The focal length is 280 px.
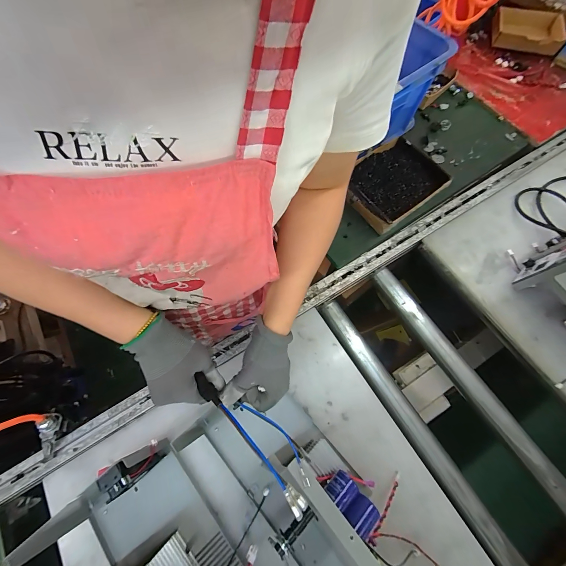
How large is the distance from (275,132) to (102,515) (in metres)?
0.631

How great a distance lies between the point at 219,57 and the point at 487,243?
0.712 metres

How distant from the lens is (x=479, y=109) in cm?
76.9

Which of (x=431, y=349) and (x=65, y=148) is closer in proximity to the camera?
(x=65, y=148)

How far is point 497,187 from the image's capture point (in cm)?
70.5

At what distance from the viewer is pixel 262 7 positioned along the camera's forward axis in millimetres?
135

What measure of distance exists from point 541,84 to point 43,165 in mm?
1181

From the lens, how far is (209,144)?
0.173 metres

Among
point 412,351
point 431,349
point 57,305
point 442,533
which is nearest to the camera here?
point 57,305

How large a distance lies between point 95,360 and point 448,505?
131.9cm

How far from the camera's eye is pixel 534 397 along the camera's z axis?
1.159 meters

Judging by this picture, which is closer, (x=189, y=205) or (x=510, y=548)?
(x=189, y=205)

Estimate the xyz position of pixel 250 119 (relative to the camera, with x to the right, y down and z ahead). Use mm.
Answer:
(-20, -102, 168)

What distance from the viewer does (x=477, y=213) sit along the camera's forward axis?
676mm

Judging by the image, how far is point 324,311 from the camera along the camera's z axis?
0.630m

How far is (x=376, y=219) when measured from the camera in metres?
0.613

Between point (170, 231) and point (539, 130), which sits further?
point (539, 130)

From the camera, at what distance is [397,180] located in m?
0.649

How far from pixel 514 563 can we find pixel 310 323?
19.40 inches

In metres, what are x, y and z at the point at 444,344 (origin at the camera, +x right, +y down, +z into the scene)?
(0.331, 0.125, 0.601)

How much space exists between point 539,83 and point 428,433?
3.211ft

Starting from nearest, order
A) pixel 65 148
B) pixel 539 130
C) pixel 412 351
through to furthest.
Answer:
pixel 65 148 → pixel 539 130 → pixel 412 351

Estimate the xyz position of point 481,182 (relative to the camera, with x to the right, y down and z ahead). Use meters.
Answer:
(0.493, -0.253, 0.710)
